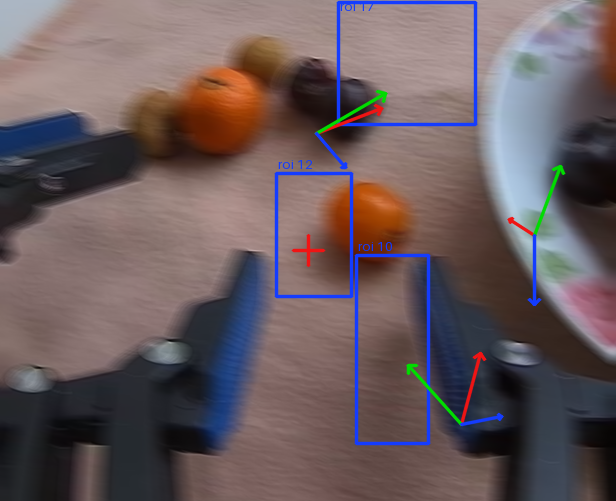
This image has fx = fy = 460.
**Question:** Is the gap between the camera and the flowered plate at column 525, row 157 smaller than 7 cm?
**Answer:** no

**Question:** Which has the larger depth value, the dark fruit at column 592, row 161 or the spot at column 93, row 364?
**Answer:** spot at column 93, row 364

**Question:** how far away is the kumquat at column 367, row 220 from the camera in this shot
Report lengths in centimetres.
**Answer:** 13.8

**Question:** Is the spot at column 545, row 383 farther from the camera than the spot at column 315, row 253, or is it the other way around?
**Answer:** spot at column 315, row 253

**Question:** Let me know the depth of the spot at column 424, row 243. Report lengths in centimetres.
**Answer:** 15.0

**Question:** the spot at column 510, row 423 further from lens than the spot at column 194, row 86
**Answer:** no

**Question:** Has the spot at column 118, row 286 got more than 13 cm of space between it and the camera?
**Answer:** yes

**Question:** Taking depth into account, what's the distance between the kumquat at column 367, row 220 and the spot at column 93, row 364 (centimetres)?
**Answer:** 11.1

